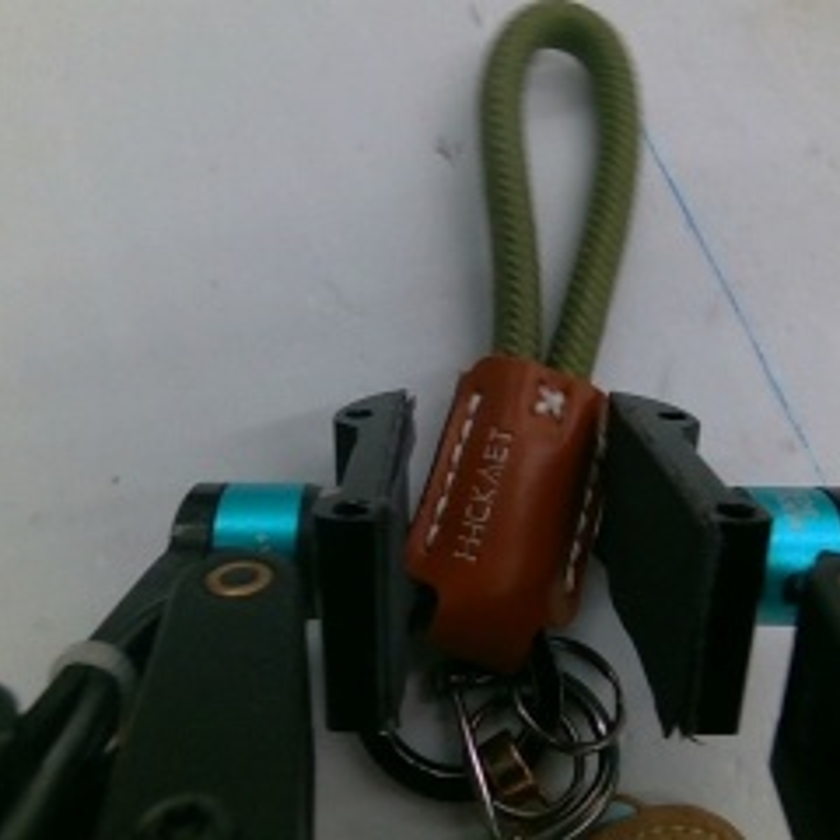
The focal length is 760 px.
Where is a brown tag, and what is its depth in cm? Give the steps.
Location: (509, 509)
Edges: (471, 661), (541, 368)
Apparent span = sqrt((541 - 471)^2 + (661 - 368)^2) = 301 px
Physical span ≈ 4.0 cm
Depth = focal length * physical span / apparent span = 760 * 4.0 / 301 = 10.1 cm
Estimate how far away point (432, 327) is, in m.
0.122
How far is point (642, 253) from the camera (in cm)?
12.5
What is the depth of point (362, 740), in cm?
10.3
